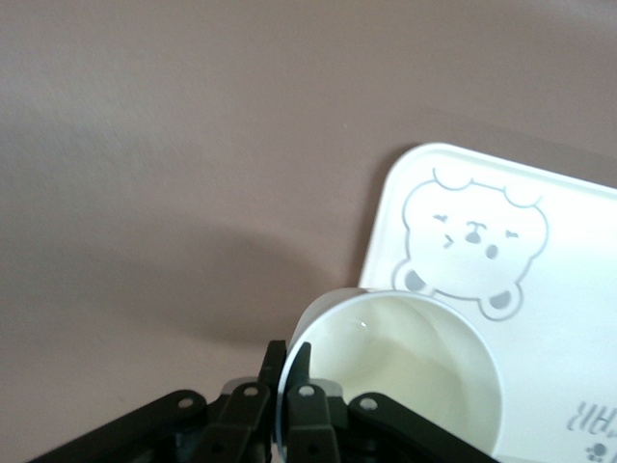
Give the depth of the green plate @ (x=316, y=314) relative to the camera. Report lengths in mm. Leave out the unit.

not visible

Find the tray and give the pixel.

(x=578, y=290)

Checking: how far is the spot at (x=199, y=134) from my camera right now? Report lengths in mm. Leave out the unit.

225

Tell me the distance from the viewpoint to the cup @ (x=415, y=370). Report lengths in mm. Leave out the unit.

183

